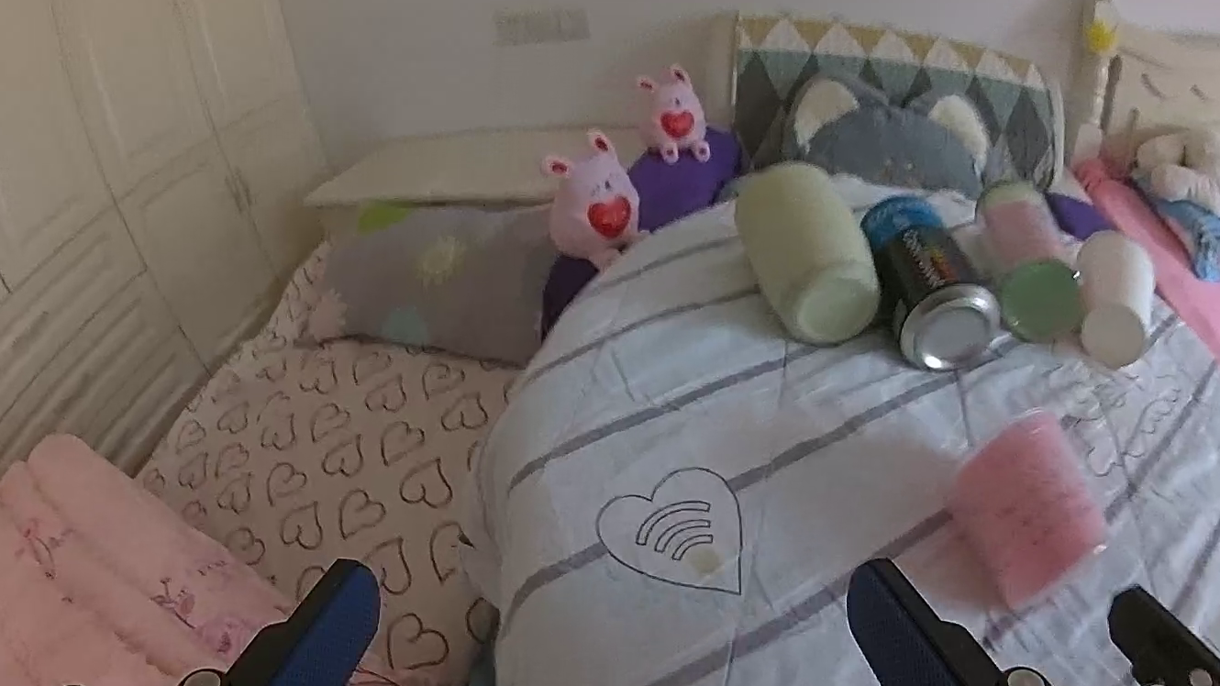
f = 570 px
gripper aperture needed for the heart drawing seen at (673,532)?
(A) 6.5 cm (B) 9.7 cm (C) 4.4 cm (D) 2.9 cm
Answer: A
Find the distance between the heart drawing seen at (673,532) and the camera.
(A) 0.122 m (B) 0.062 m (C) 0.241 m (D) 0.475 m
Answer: C
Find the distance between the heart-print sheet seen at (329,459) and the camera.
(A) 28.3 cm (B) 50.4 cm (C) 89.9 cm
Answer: C
